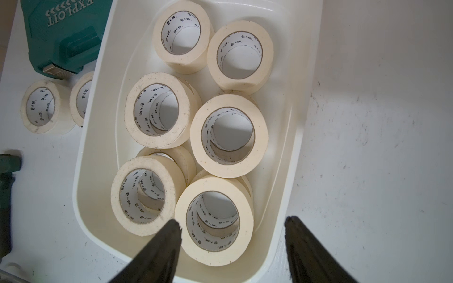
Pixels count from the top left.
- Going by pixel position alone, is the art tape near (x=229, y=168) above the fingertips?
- yes
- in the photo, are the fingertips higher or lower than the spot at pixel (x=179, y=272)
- higher
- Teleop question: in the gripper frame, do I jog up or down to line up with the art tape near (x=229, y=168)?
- down
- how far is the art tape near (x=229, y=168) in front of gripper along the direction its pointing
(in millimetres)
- 126 mm
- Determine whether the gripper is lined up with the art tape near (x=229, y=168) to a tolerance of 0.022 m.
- no
